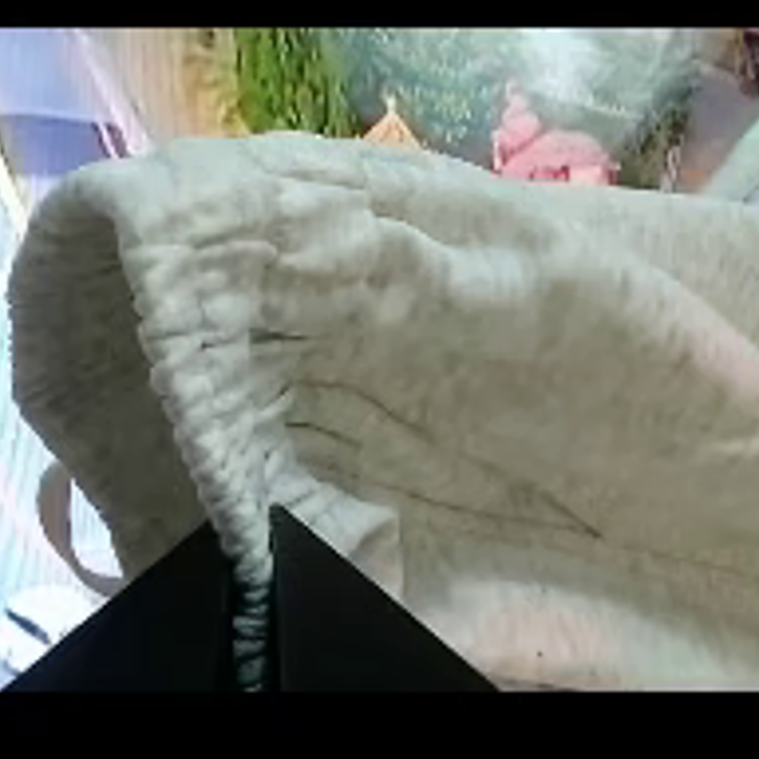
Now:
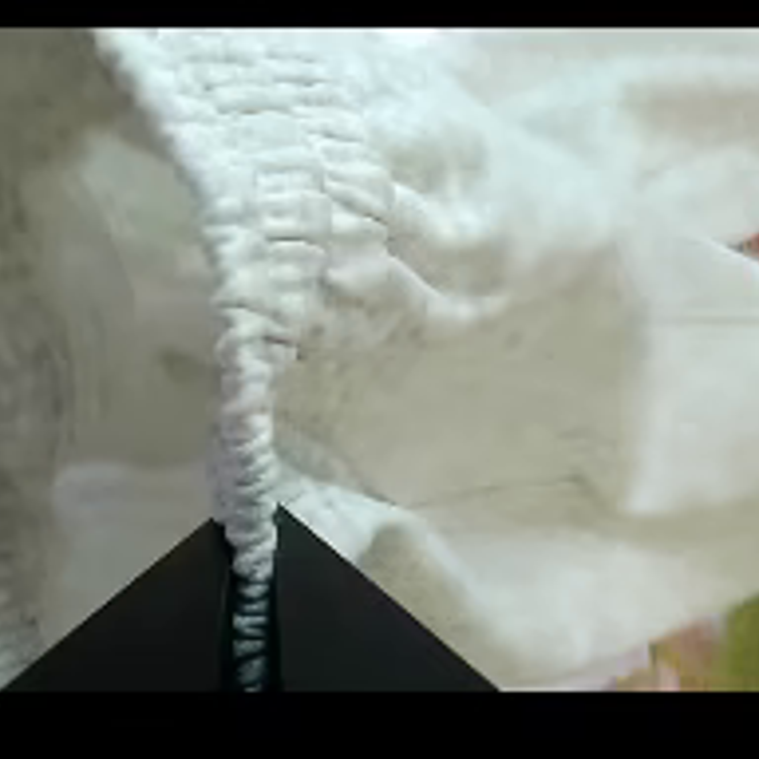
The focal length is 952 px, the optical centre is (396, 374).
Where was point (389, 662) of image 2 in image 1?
on the gripper
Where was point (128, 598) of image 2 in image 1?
on the gripper
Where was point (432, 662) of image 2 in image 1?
on the gripper
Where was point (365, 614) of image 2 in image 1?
on the gripper
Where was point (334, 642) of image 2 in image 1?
on the gripper
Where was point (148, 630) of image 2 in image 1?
on the gripper
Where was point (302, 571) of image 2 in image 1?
on the gripper
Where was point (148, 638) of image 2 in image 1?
on the gripper
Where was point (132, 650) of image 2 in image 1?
on the gripper
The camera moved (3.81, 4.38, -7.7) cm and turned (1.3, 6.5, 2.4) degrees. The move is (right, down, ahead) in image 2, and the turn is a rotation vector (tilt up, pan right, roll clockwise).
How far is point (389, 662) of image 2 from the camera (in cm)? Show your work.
Same point in image 1: it moves with the camera, so can't triangulate
Depth by eye ≈ 10.5 cm
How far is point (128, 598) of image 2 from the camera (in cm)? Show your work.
Same point in image 1: it moves with the camera, so can't triangulate
Depth by eye ≈ 12.2 cm
